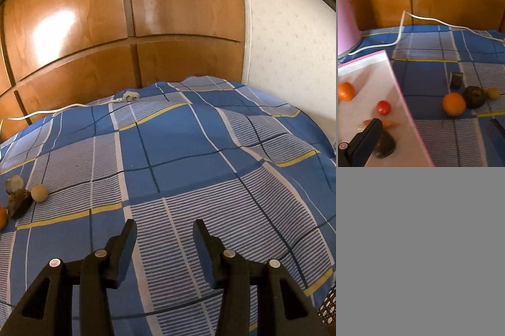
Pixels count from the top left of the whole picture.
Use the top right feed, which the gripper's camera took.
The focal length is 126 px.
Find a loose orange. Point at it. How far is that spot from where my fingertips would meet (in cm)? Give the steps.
Where the fingertips would meet: at (433, 115), depth: about 13.1 cm
Loose orange: at (453, 104), depth: about 19.1 cm
Forward = object depth - fingertip depth = 19.1 - 13.1 = 6.0 cm
Right of the fingertips: about 3.1 cm
Down from the fingertips: about -0.1 cm
Distance = sqrt(forward^2 + right^2 + down^2) = sqrt(6.0^2 + 3.1^2 + (-0.1)^2) = 6.8 cm
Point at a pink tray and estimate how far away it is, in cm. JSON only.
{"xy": [406, 137], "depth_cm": 17.4}
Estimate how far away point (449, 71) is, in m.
0.288
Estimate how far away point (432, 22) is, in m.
0.438
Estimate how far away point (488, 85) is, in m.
0.266
